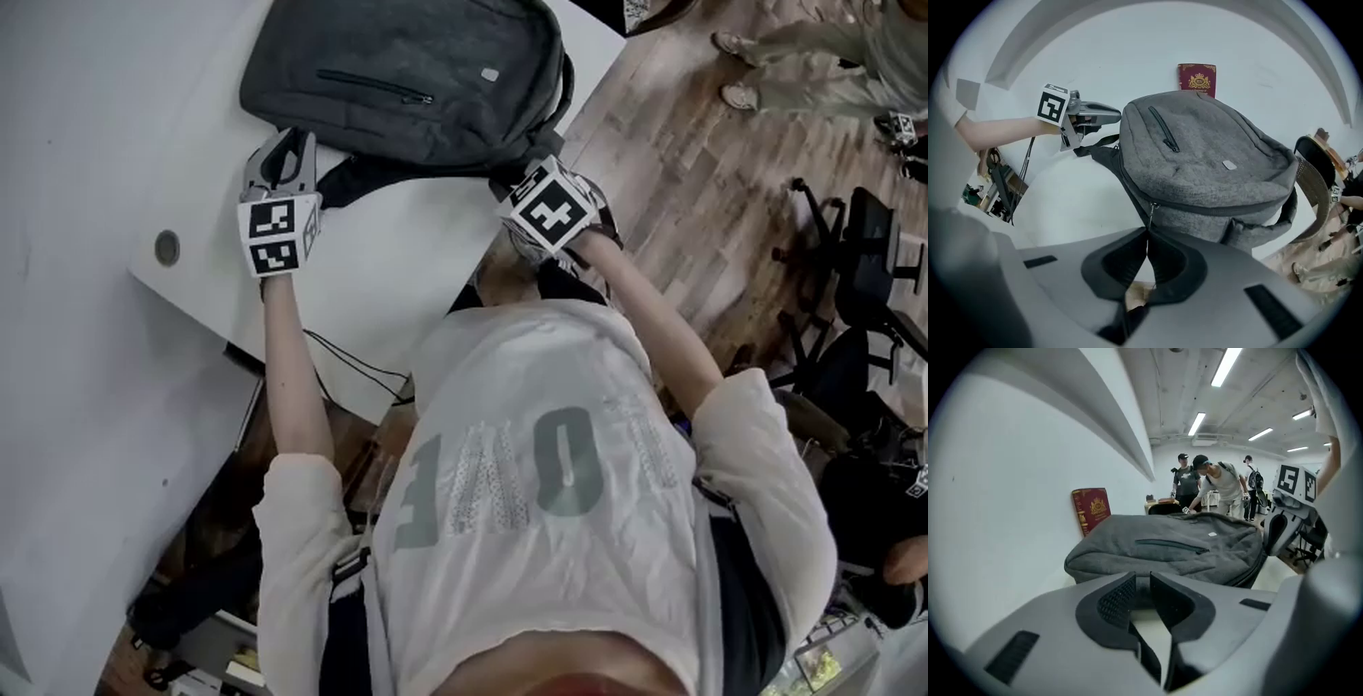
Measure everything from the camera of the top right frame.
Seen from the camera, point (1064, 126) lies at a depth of 17 cm.
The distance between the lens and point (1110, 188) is 20 cm.
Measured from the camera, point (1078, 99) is 19 cm away.
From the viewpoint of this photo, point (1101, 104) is 24 cm away.
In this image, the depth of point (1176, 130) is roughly 20 cm.
